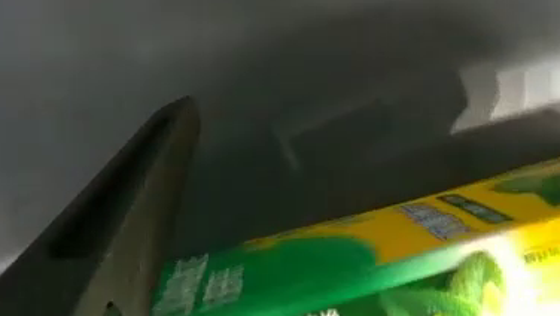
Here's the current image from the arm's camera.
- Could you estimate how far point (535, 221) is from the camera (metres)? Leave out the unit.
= 0.104
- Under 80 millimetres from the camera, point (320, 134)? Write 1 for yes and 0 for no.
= 0
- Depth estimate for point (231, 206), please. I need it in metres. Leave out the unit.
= 0.146
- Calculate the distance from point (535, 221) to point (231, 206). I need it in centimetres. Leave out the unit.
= 8.3
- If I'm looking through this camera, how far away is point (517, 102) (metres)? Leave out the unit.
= 0.144
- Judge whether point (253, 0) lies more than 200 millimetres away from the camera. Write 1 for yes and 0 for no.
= 0
